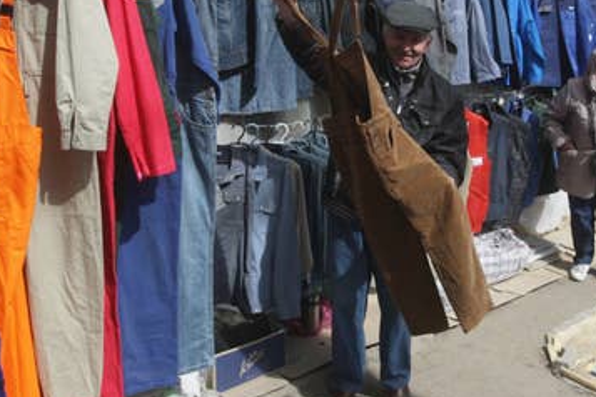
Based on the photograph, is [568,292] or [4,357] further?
[568,292]

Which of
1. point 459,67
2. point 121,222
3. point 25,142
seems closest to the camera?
point 25,142

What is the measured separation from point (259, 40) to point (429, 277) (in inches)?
60.8

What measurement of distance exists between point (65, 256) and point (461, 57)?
303 centimetres

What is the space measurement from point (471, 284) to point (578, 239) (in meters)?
2.97

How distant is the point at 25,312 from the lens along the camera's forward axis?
2689mm

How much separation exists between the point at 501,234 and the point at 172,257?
317 cm

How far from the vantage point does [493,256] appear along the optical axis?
5.18 metres

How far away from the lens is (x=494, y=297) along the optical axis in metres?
4.92

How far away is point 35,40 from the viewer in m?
2.57

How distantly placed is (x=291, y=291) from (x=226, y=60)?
4.06 feet

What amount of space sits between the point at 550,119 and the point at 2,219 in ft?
13.2

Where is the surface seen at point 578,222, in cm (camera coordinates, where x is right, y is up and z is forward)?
(218, -19, 528)

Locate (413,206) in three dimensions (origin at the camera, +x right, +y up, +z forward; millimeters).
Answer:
(446, -28, 2676)

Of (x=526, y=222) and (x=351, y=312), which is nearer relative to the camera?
(x=351, y=312)

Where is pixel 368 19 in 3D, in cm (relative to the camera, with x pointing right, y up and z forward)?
(41, 105, 403)

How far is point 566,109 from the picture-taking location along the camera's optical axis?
5.08 metres

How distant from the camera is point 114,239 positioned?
2857mm

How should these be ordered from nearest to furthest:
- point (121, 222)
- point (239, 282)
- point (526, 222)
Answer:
point (121, 222) → point (239, 282) → point (526, 222)

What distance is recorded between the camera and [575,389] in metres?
3.79

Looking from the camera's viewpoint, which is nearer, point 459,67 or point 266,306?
point 266,306

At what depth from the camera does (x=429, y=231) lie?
2.71m

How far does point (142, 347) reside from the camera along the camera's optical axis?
3118mm
